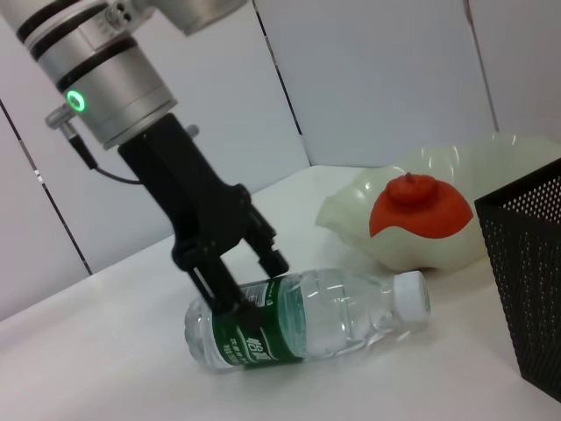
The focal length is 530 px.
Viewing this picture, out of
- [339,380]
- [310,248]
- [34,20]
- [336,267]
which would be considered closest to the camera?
[34,20]

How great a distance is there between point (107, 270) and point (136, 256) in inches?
1.76

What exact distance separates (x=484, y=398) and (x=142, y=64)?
27.1cm

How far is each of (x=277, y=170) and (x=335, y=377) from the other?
0.58 metres

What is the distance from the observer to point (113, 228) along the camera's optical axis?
0.81m

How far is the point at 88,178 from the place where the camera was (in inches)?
30.95

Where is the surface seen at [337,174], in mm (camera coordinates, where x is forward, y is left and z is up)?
(823, -79, 58)

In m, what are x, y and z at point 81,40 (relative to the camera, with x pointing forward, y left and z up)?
(0.291, 0.111, 0.093)

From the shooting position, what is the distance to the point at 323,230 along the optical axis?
24.60 inches

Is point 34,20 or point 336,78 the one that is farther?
point 336,78

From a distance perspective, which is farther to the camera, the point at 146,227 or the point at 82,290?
the point at 146,227

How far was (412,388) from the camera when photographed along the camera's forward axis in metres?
0.32

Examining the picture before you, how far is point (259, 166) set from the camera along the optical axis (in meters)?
0.89

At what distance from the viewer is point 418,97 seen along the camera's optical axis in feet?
2.11

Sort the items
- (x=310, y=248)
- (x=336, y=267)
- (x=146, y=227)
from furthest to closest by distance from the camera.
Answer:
(x=146, y=227), (x=310, y=248), (x=336, y=267)

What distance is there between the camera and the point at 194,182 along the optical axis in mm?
320

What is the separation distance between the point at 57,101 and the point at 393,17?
0.47m

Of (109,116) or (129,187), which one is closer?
(109,116)

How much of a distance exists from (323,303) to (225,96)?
1.853 feet

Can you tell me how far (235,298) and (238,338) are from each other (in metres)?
0.05

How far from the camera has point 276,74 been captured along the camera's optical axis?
87.9 centimetres

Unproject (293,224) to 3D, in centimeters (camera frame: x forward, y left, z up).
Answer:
(67.8, -0.9, -1.7)

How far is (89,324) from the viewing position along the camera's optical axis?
60.8 centimetres
